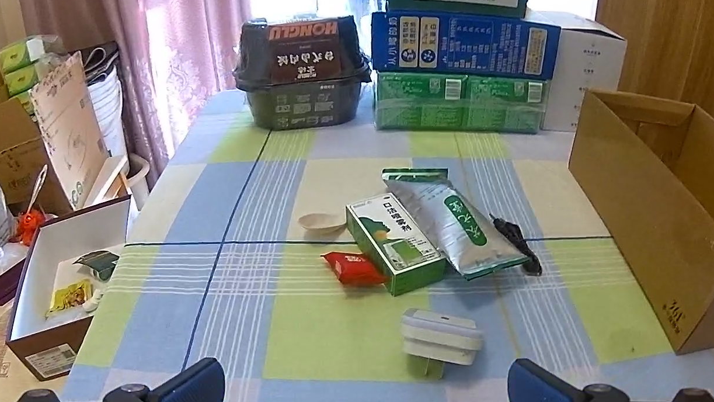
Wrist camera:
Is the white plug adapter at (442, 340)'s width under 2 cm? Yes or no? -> no
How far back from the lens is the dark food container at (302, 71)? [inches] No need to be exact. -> Around 23 in.
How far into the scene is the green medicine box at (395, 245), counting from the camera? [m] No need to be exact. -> About 0.42 m.
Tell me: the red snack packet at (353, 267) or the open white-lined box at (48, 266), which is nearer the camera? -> The red snack packet is nearer the lens.
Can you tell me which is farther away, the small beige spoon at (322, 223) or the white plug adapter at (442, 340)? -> The small beige spoon is more distant.
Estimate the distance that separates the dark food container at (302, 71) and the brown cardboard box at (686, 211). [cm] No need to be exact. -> Straight line: 51 cm.
